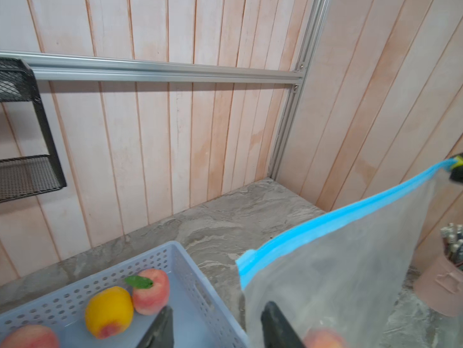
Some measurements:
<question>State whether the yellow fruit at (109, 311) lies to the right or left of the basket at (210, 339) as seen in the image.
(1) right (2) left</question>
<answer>(2)</answer>
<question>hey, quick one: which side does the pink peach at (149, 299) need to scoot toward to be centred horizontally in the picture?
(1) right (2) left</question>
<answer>(1)</answer>
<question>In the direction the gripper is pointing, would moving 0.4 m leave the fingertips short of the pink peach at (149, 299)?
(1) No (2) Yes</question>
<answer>(1)</answer>
